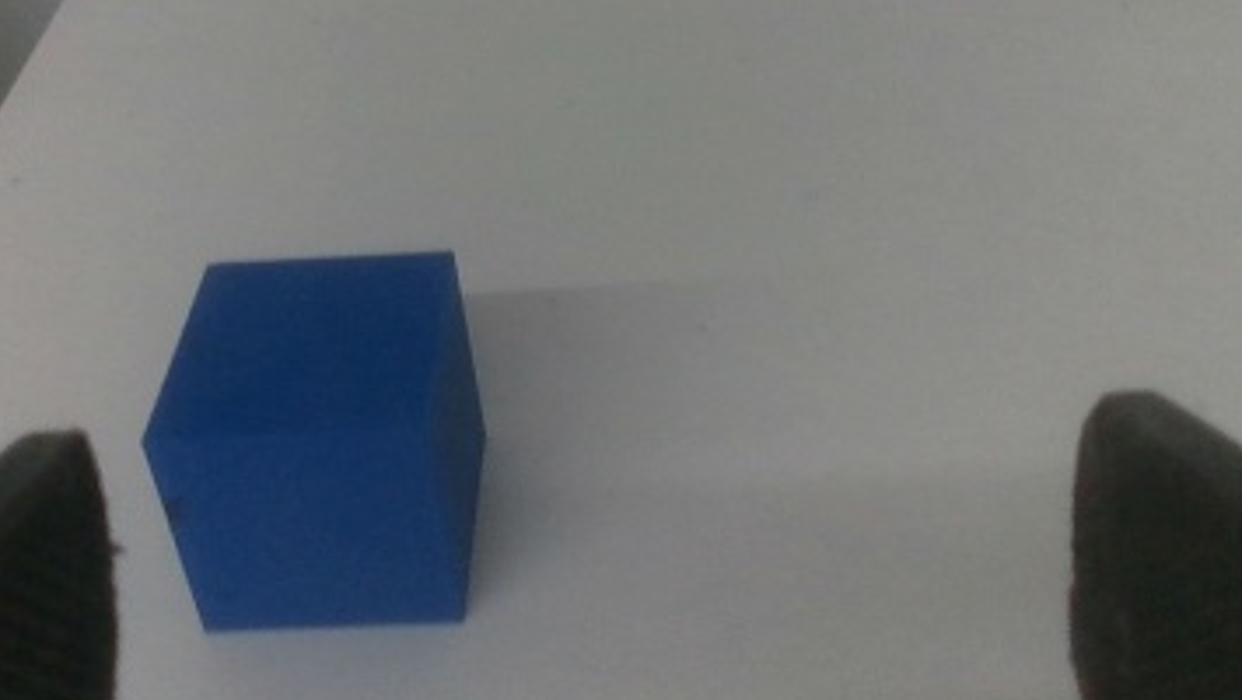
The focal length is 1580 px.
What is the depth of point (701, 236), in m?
0.38
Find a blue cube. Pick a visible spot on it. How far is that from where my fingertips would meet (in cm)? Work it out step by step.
Where the fingertips would meet: at (610, 535), depth: about 11.9 cm
Blue cube: at (320, 432), depth: about 25.2 cm
Ahead = object depth - fingertip depth = 25.2 - 11.9 = 13.3 cm
Right of the fingertips: about -4.2 cm
Down from the fingertips: about 1.8 cm
Straight-line distance = sqrt(ahead^2 + right^2 + down^2) = sqrt(13.3^2 + (-4.2)^2 + 1.8^2) = 14.1 cm
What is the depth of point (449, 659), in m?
0.28
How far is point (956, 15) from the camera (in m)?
0.45
